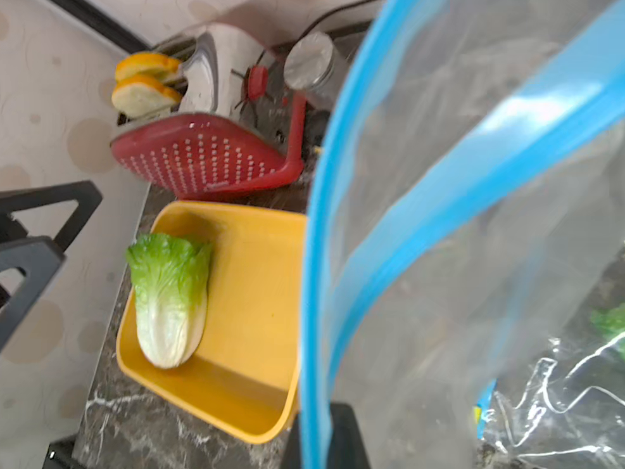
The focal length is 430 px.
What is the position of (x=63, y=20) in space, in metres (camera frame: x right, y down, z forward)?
(-0.475, -0.381, 0.786)

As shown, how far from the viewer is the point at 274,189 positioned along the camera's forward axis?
0.673 meters

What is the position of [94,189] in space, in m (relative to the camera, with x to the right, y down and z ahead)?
(-0.147, -0.029, 0.289)

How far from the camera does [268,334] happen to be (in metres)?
0.608

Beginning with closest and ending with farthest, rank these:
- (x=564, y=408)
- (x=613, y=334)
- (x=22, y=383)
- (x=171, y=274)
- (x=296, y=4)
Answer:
1. (x=613, y=334)
2. (x=564, y=408)
3. (x=171, y=274)
4. (x=296, y=4)
5. (x=22, y=383)

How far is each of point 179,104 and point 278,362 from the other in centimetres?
34.5

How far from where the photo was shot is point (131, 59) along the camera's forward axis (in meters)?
0.563

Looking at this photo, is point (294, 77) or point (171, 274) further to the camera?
point (171, 274)

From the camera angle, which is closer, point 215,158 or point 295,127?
point 215,158

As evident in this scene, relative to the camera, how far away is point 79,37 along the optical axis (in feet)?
2.665

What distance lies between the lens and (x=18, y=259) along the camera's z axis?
0.673ft

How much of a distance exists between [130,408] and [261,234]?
0.358m

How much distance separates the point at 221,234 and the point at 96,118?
0.392 metres

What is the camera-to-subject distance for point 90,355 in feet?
2.885

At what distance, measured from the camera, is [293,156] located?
61.9cm

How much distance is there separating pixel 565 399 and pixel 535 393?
0.073 ft

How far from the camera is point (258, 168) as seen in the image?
0.612 metres

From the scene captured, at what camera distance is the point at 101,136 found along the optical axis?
2.832 ft

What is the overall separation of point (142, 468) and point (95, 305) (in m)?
0.327

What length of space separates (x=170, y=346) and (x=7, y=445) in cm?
39.9

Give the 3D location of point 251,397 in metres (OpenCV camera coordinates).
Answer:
(-0.080, 0.198, 0.587)

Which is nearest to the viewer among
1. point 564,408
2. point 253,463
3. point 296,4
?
point 564,408

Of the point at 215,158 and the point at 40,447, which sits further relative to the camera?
the point at 40,447
